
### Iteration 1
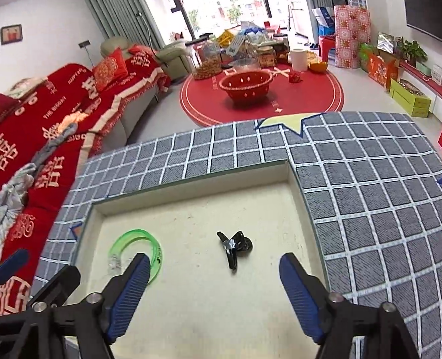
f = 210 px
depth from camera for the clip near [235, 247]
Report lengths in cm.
19.1 cm.
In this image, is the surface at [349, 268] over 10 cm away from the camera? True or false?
True.
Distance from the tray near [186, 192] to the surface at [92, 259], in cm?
17.3 cm.
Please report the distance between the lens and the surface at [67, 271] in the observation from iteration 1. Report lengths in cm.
10.7 cm.

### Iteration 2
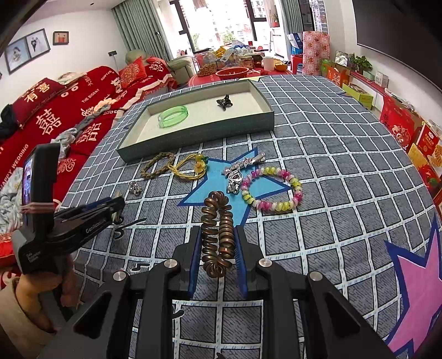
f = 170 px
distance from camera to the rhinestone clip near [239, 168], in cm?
21.8 cm.

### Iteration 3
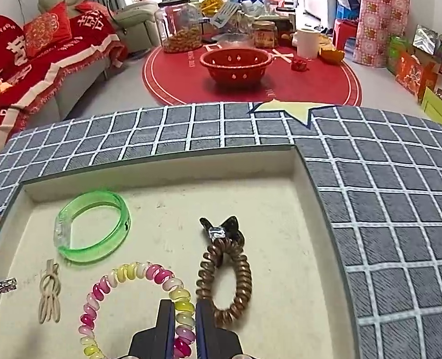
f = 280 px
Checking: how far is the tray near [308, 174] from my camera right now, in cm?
22.4 cm.
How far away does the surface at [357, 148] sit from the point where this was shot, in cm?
30.5 cm.

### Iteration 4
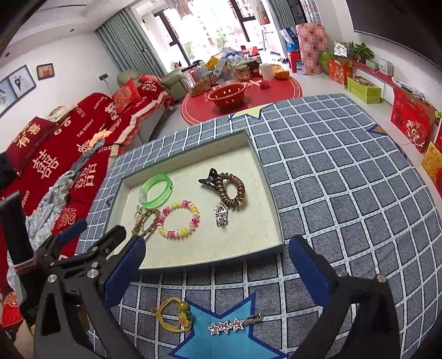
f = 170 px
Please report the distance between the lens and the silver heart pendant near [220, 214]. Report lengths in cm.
22.7 cm.
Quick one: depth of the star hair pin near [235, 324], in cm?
13.5 cm.
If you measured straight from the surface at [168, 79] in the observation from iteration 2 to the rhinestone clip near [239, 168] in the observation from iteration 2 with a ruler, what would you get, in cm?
228.9 cm.
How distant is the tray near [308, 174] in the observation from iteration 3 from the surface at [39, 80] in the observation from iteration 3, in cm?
138.0 cm.
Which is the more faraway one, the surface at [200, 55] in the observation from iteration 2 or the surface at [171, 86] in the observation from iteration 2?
The surface at [171, 86] in the observation from iteration 2.
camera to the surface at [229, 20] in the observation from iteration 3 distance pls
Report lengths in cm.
97.0 cm.
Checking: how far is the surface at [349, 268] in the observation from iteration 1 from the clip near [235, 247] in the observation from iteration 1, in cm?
11.9 cm.
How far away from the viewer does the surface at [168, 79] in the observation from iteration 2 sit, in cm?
186.9 cm.
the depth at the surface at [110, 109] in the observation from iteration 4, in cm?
169.2 cm.
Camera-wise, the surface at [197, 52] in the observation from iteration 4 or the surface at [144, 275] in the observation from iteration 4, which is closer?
The surface at [144, 275] in the observation from iteration 4.
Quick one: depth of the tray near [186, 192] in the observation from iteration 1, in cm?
25.7 cm.
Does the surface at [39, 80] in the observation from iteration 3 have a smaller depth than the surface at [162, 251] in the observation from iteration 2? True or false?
False.
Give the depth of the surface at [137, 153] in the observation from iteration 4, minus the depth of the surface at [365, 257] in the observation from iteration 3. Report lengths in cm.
27.8 cm.
